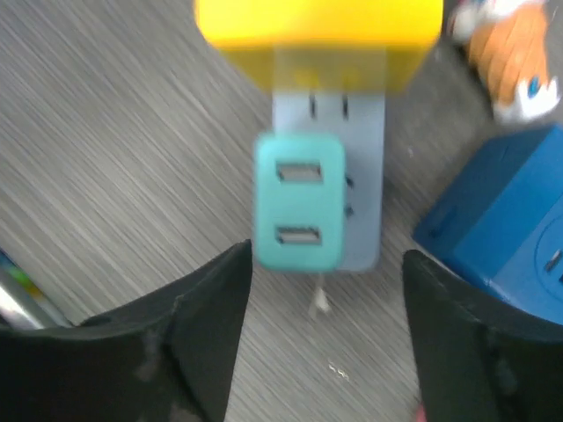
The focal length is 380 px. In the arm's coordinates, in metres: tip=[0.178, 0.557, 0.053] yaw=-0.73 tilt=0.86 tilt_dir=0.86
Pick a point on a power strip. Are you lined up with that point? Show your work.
Power strip: at (348, 116)
Going straight down, the gripper lands at: (325, 255)
Offset right in the image ≈ 0.009 m
Offset up in the image ≈ 0.055 m
Image right, in the arm's axes = (cos(yaw), sin(yaw)) = (cos(-0.73), sin(-0.73)) = (0.745, -0.667)
Image up, in the arm's axes = (-sin(yaw), cos(yaw)) = (0.667, 0.745)
Move = offset right · image right + offset up · image up = 0.009 · (0.745, -0.667) + 0.055 · (0.667, 0.745) = (0.043, 0.035) m
Goal = tip + move = (0.178, 0.557) + (0.043, 0.035) = (0.221, 0.592) m
Length of the move = √(0.043² + 0.035²) = 0.055 m
Lined up (within 0.02 m)? 0.055 ≥ 0.02, so no
